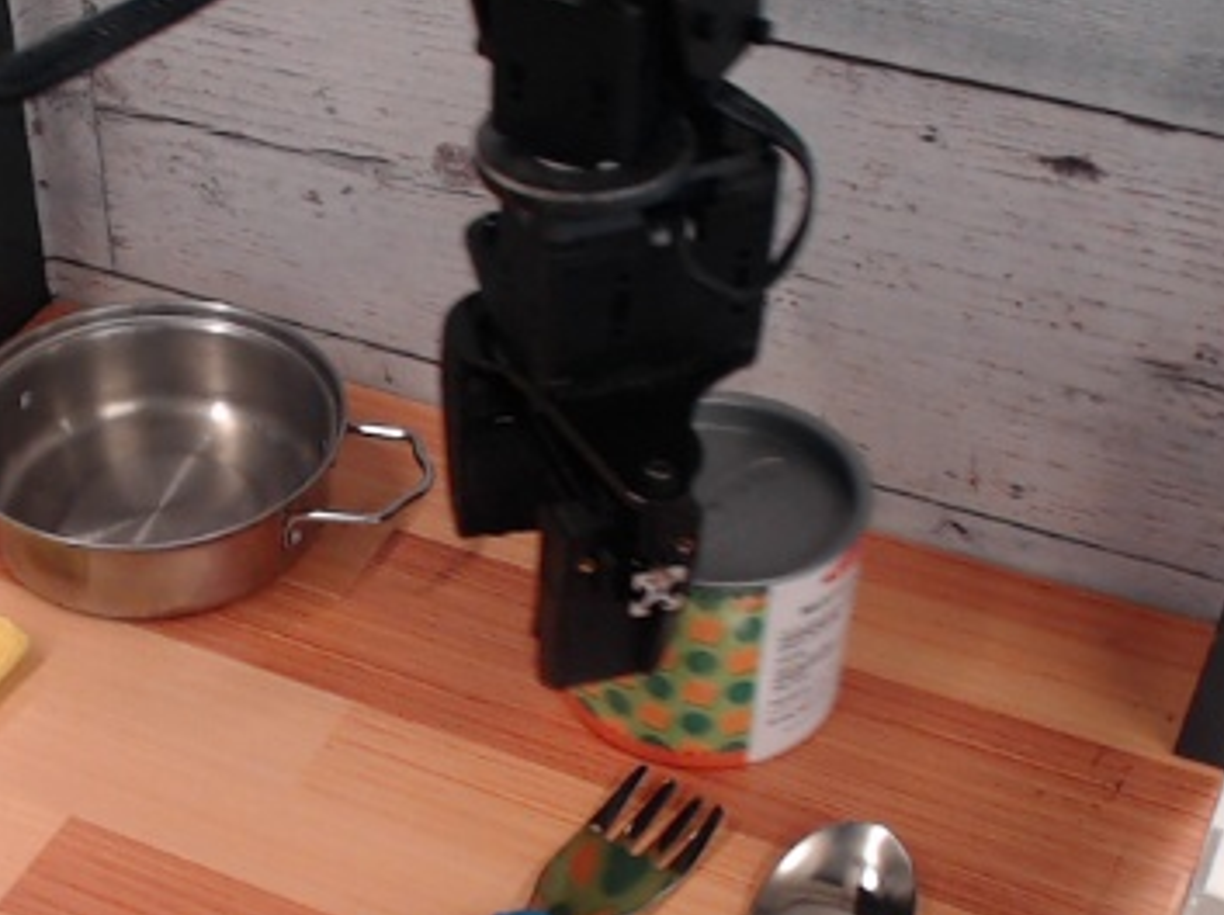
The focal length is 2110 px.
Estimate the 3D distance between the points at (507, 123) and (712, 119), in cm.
4.1
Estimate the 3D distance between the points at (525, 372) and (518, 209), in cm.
3.2
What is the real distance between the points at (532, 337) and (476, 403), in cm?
5.1
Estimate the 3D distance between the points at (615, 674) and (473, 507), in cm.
5.9
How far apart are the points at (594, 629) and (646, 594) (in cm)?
3.0
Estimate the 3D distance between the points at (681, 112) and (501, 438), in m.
0.094
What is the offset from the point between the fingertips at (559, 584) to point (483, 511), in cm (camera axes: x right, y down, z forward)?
-1.6, -1.8, 1.4
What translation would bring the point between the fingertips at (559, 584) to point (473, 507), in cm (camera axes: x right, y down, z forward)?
-1.8, -1.8, 1.3
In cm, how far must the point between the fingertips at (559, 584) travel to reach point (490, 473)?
3.0
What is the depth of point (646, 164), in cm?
37.6
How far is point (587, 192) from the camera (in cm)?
37.3
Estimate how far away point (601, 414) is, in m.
0.399
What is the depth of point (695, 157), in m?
0.382
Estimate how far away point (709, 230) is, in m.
0.393
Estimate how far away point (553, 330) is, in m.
0.398
